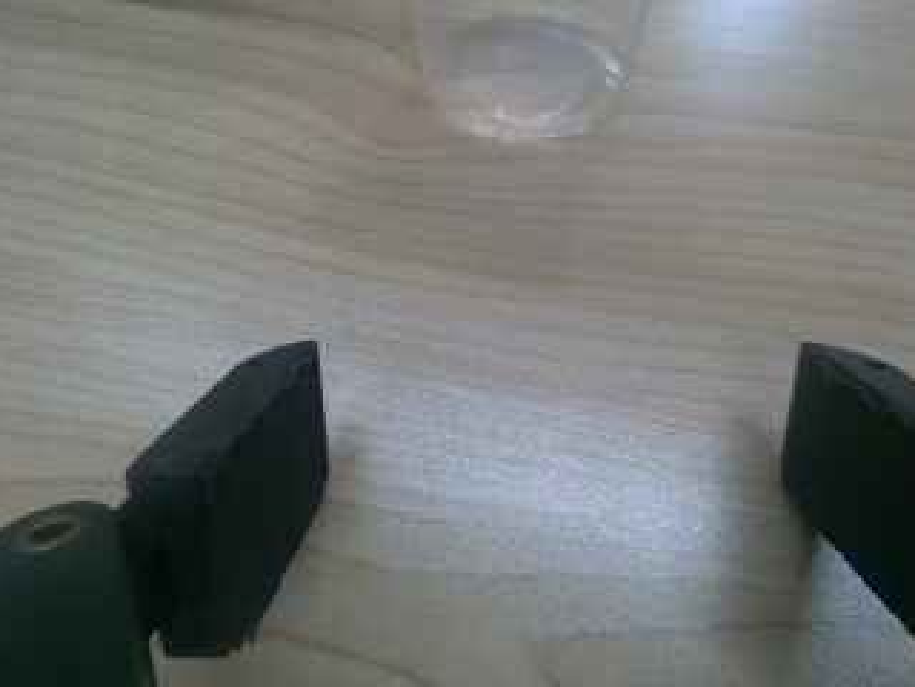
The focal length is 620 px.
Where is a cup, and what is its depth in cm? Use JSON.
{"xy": [533, 67], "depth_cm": 15.3}
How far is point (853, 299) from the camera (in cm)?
12.2
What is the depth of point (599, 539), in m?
0.10
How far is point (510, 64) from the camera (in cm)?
15.4
